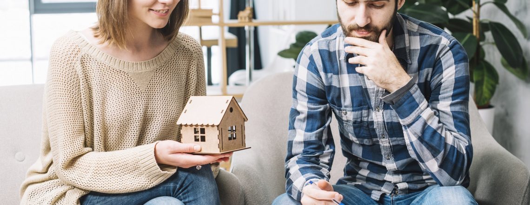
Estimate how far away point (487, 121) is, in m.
2.596
